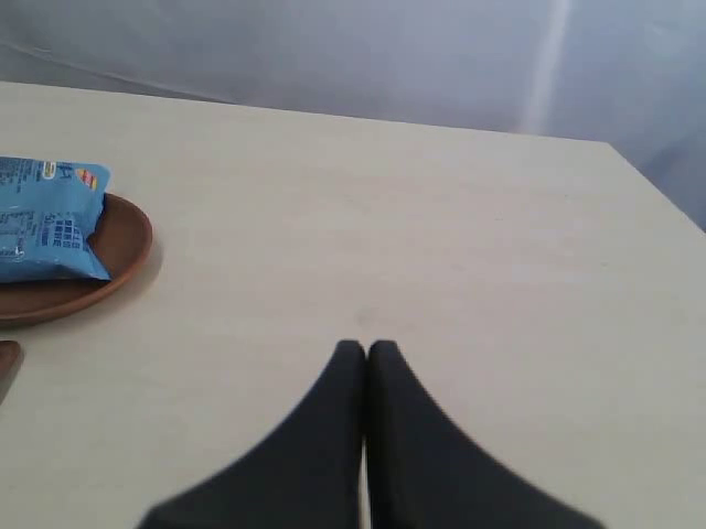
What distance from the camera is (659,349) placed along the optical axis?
1.302ft

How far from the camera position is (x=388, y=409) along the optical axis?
8.6 cm

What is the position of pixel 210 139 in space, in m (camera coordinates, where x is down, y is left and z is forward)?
(-0.107, 0.149, 0.570)

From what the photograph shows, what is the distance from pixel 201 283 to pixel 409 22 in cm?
64.5

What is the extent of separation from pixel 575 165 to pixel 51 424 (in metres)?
0.575

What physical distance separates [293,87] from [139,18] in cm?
26.2

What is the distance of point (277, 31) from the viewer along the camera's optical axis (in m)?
0.886

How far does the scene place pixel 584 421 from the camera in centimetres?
33.4

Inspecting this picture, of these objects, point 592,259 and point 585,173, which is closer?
point 592,259

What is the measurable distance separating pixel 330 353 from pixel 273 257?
0.106 meters

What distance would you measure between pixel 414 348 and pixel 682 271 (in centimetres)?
28.1

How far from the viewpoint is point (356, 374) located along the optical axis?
9.8 cm

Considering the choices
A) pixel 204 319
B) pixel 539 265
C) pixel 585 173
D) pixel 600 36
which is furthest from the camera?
pixel 600 36

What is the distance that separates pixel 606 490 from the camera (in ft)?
0.975

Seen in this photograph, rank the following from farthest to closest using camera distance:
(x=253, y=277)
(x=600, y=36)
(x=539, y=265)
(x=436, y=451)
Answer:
(x=600, y=36), (x=539, y=265), (x=253, y=277), (x=436, y=451)

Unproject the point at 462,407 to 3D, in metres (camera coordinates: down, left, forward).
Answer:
(0.100, -0.067, 0.330)

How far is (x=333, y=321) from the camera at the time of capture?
37.5 centimetres

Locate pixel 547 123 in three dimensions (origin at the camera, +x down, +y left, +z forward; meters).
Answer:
(-0.205, -0.338, 0.946)

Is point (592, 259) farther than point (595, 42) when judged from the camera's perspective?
No

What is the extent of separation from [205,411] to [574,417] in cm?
22.0

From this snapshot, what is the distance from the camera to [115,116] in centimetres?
58.4

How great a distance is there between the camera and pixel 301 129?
0.624 metres

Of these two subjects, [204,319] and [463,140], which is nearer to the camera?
[204,319]
